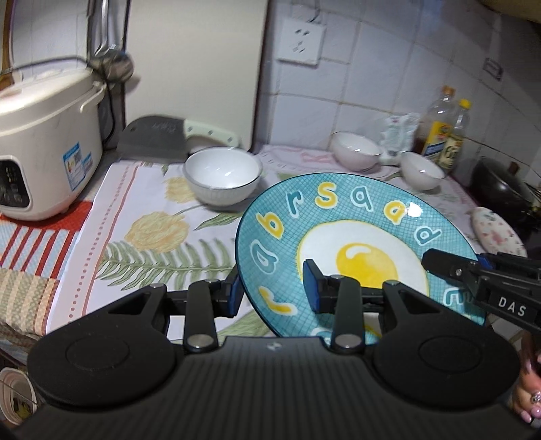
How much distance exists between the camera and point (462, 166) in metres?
0.703

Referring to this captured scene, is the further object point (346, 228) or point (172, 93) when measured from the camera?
point (172, 93)

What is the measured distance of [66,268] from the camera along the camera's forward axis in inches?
9.73

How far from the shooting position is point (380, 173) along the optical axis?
22.10 inches

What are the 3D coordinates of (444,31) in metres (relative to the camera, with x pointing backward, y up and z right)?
(-0.404, 0.448, 0.435)

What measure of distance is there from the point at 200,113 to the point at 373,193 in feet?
1.190

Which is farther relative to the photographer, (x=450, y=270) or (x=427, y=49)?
(x=427, y=49)

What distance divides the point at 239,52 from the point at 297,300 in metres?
0.430

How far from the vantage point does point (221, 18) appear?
354mm

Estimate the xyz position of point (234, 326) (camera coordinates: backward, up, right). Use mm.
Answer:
(-248, -126, -41)

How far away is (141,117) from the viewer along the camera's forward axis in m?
0.423

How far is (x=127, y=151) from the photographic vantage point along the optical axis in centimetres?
43.6

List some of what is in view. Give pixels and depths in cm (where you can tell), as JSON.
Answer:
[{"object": "dark wok", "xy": [504, 190]}, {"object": "rice cooker", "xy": [41, 152]}, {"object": "white bowl", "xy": [223, 181]}, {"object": "cleaver", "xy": [159, 135], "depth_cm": 43.9}, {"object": "floral dish", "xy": [497, 234]}]

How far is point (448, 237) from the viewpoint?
0.183m

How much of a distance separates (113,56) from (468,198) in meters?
0.917

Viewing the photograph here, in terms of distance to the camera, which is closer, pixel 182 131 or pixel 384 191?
pixel 384 191

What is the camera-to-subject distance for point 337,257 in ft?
0.609

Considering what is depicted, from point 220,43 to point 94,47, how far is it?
25.9 centimetres
